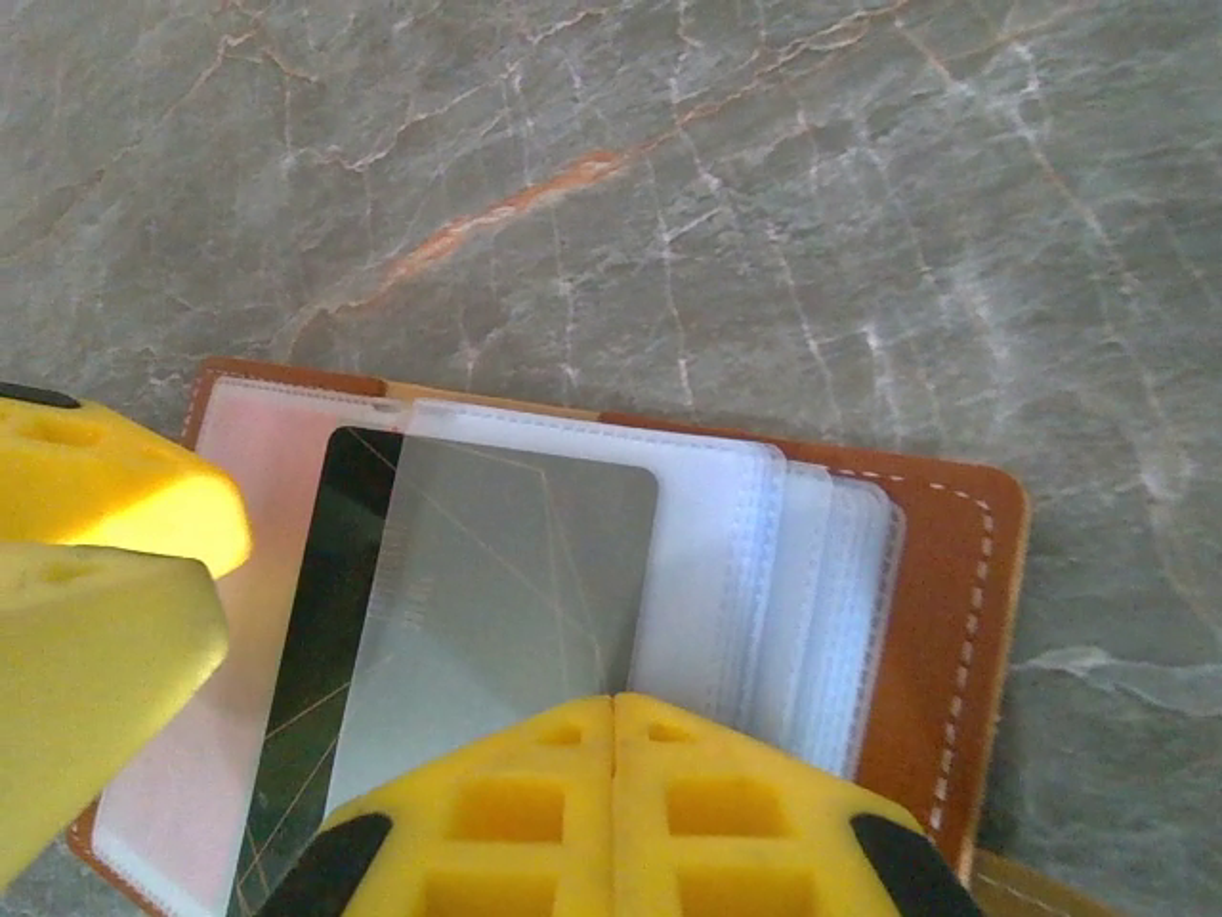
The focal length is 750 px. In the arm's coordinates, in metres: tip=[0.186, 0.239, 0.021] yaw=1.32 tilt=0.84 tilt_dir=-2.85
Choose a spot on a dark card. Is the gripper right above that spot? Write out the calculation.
Dark card: pixel (497, 612)
Spot straight below the gripper: (657, 724)
Error right in the picture: about -0.017 m
Error up in the picture: about 0.015 m
Picture right, in the arm's axes = (cos(yaw), sin(yaw)) = (cos(1.32), sin(1.32)) = (0.248, 0.969)
Picture up, in the arm's axes = (-sin(yaw), cos(yaw)) = (-0.969, 0.248)
Move = error right * picture right + error up * picture up = -0.017 * (0.248, 0.969) + 0.015 * (-0.969, 0.248) = (-0.019, -0.013) m
Target = tip + move = (0.186, 0.239) + (-0.019, -0.013) = (0.167, 0.226) m
Length of the move = sqrt((-0.019)^2 + (-0.013)^2) = 0.023 m
Lined up (within 0.02 m)? 0.023 >= 0.02, so no
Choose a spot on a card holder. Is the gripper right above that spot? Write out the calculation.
Card holder: pixel (936, 631)
Spot straight below the gripper: (657, 724)
Error right in the picture: about 0.037 m
Error up in the picture: about 0.013 m
Picture right, in the arm's axes = (cos(yaw), sin(yaw)) = (cos(1.32), sin(1.32)) = (0.248, 0.969)
Picture up, in the arm's axes = (-sin(yaw), cos(yaw)) = (-0.969, 0.248)
Move = error right * picture right + error up * picture up = 0.037 * (0.248, 0.969) + 0.013 * (-0.969, 0.248) = (-0.003, 0.039) m
Target = tip + move = (0.186, 0.239) + (-0.003, 0.039) = (0.183, 0.278) m
Length of the move = sqrt((-0.003)^2 + 0.039^2) = 0.039 m
Lined up (within 0.02 m)? 0.039 >= 0.02, so no
